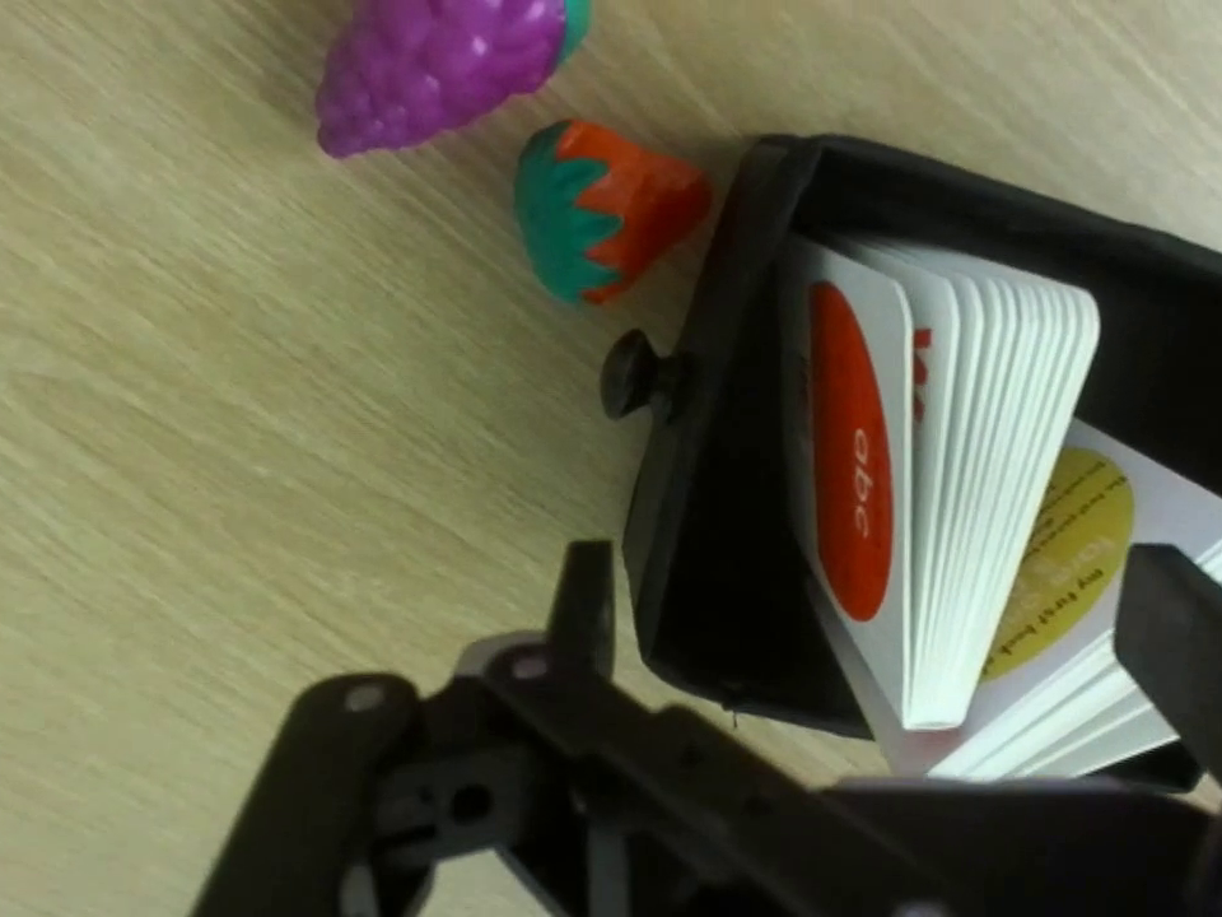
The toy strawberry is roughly 1.6 in across.
